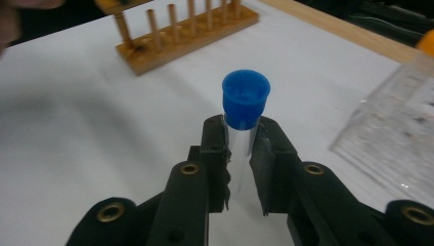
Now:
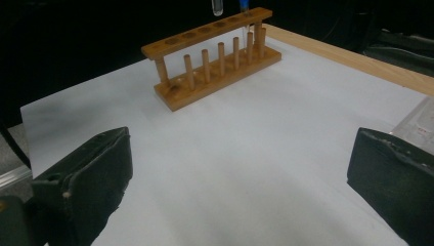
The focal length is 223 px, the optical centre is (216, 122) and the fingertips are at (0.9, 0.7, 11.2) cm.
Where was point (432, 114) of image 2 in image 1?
[406, 81]
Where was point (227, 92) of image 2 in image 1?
[199, 55]
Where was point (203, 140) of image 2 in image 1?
[169, 108]
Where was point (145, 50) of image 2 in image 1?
[99, 2]
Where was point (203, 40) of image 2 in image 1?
out of view
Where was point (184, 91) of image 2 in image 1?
[150, 53]
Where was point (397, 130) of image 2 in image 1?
[370, 98]
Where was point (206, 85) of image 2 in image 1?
[175, 47]
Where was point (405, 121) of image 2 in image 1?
[379, 89]
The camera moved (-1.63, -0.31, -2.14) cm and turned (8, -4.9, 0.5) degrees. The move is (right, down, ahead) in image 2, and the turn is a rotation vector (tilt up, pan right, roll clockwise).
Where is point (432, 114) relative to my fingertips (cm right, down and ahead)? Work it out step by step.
Same point in image 1: (406, 81)
Lens distortion: small
Corrected for the turn = (406, 81) rotated by (-8, 4.9, -0.5) degrees = (438, 109)
Shift in x = 438 - 432 = 6 px, too small to triangulate
Depth by eye ≈ 20.4 cm
Right of the camera ≈ 19.9 cm
Down from the camera ≈ -0.8 cm
Offset = (right, down, depth) - fingertips = (19.9, -0.8, 20.4) - (0.9, 0.7, 11.2) = (19.0, -1.5, 9.2) cm
If I closed now, would that point be between the fingertips? no
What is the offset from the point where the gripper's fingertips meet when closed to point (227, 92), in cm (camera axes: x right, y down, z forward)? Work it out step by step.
Same point in image 1: (199, 55)
Lens distortion: small
Corrected for the turn = (199, 55) rotated by (-8, 4.9, -0.5) degrees = (218, 88)
Shift in x = 218 - 227 = -9 px, too small to triangulate
Depth by eye ≈ 37.3 cm
Right of the camera = (x - centre x) · depth / focal length = (227 - 216) · 37.3 / 223 = 1.8 cm
Down from the camera = (y - centre y) · depth / focal length = (92 - 122) · 37.3 / 223 = -5.0 cm
Offset = (right, down, depth) - fingertips = (1.8, -5.0, 37.3) - (0.9, 0.7, 11.2) = (0.9, -5.7, 26.1) cm
If I closed now, would that point be between the fingertips? no
